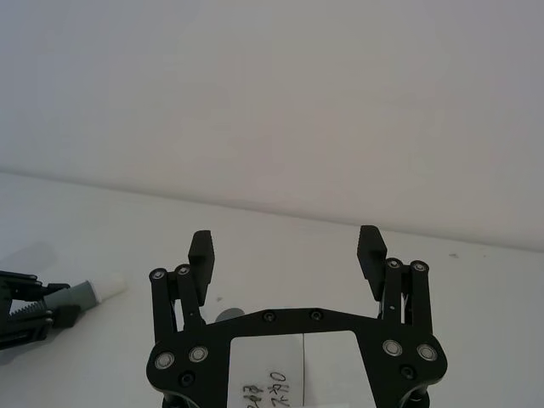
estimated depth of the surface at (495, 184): 374 millimetres
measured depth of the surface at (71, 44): 386 millimetres
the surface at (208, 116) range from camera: 401 millimetres
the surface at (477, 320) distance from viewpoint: 301 millimetres
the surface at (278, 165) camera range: 418 millimetres
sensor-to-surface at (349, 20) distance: 315 millimetres
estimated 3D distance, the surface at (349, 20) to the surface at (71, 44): 316 millimetres
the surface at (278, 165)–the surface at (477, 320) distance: 264 millimetres
